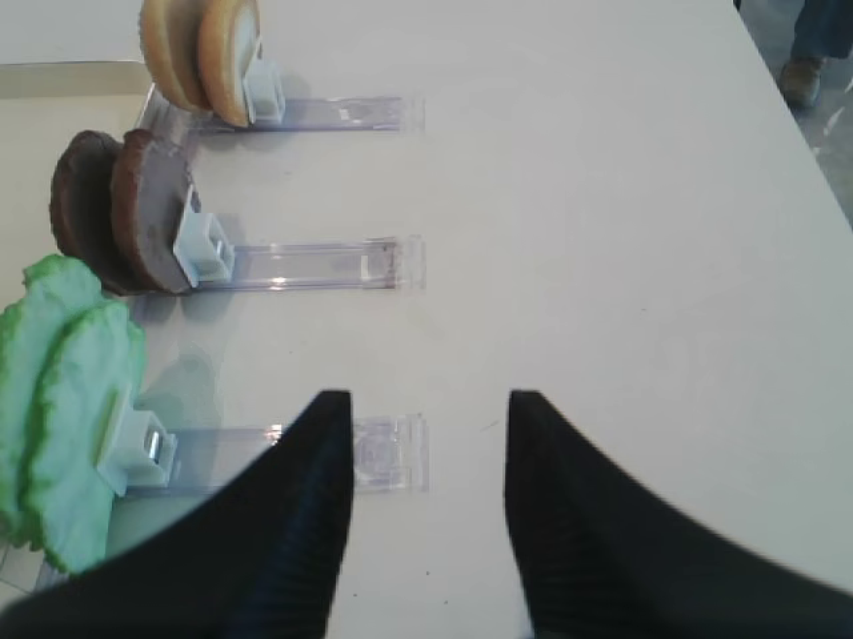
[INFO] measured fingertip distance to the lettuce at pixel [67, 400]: 19.2 centimeters
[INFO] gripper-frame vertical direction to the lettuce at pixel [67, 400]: down
